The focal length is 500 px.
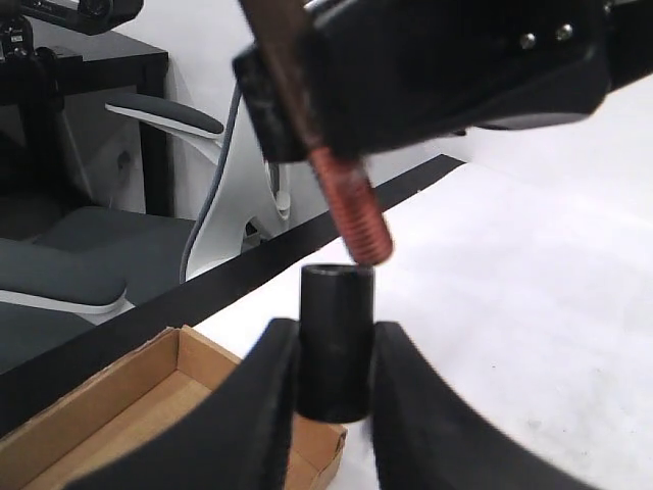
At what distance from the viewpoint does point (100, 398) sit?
13.30 inches

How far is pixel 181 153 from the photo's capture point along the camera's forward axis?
126.7 centimetres

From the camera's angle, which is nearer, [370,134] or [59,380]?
[370,134]

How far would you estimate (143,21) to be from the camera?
3.934ft

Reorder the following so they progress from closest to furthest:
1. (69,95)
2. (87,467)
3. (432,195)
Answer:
(87,467)
(432,195)
(69,95)

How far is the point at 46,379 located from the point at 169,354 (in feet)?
0.298

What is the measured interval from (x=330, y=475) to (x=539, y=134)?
1.889 ft

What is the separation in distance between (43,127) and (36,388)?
1.487m

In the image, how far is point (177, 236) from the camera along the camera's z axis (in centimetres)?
100.4

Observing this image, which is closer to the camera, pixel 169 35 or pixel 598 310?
pixel 598 310

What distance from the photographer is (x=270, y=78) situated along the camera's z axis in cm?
8.4

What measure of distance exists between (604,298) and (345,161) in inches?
20.59

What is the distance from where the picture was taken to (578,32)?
0.345 ft

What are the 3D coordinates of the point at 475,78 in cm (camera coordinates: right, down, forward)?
(2.9, -2.8, 9.8)

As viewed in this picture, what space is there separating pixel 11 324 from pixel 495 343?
2.313 feet

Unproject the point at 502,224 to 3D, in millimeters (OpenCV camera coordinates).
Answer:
(220, 1, 635)

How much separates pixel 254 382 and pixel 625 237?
665 mm

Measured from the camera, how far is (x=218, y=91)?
112.3cm

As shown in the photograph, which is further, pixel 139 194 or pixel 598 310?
pixel 139 194

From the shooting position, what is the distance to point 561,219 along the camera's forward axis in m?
0.655

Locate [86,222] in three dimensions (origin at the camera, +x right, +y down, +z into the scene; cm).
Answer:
(-48.9, -0.2, 103.1)

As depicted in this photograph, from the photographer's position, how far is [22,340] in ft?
2.434

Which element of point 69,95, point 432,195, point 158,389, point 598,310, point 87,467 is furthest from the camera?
point 69,95
